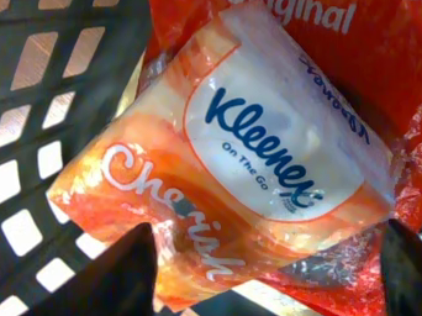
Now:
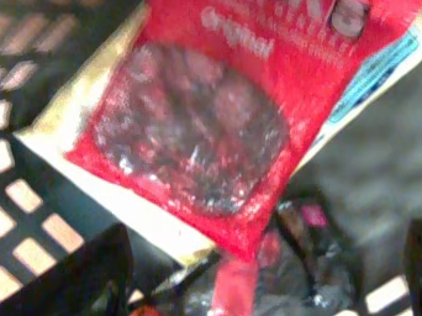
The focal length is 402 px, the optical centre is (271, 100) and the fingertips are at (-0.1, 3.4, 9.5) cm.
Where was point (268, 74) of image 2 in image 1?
[356, 61]
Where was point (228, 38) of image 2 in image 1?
[276, 16]
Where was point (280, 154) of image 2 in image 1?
[402, 195]
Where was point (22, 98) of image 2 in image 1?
[77, 133]
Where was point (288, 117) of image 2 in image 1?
[405, 129]
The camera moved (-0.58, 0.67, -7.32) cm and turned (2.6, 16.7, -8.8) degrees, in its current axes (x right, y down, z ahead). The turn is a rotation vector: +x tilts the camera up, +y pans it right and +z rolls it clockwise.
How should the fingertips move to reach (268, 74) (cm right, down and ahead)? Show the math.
Match in image 1: (356, 61)
Lens distortion: small
Without the rotation = (356, 61) rotated by (-2.6, -16.7, 8.8) degrees = (241, 84)
Shift in x = 241 − 268 = -27 px
Pixels from centre = 241 − 271 = -30 px
Depth = (focal length × move right − pixels from centre × move ahead) / shift = (402 × (-0.58) − (-30) × (-7.32)) / (-27) = (-233.16 − 219.6) / (-27) = -452.76 / (-27) = 16.8 cm
Right of the camera = (x − centre x) × depth / focal length = (268 − 271) × 16.8 / 402 = -0.1 cm
Down from the camera = (y − centre y) × depth / focal length = (74 − 100) × 16.8 / 402 = -1.1 cm
From the fingertips = (right, down, depth) − fingertips = (-0.1, -1.1, 16.8) − (-0.1, 3.4, 9.5) = (0.0, -4.5, 7.3) cm
Would the fingertips close on that exact spot? no
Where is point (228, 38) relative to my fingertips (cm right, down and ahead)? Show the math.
Match in image 1: (276, 16)
Lens distortion: small
Without the rotation = (276, 16) rotated by (-2.6, -16.7, 8.8) degrees = (169, 25)
Shift in x = 169 − 228 = -59 px
Pixels from centre = 169 − 271 = -102 px
Depth = (focal length × move right − pixels from centre × move ahead) / shift = (402 × (-0.58) − (-102) × (-7.32)) / (-59) = (-233.16 − 746.64) / (-59) = -979.8 / (-59) = 16.6 cm
Right of the camera = (x − centre x) × depth / focal length = (228 − 271) × 16.6 / 402 = -1.8 cm
Down from the camera = (y − centre y) × depth / focal length = (38 − 100) × 16.6 / 402 = -2.6 cm
From the fingertips = (right, down, depth) − fingertips = (-1.8, -2.6, 16.6) − (-0.1, 3.4, 9.5) = (-1.7, -6.0, 7.1) cm
Would the fingertips close on that exact spot? no
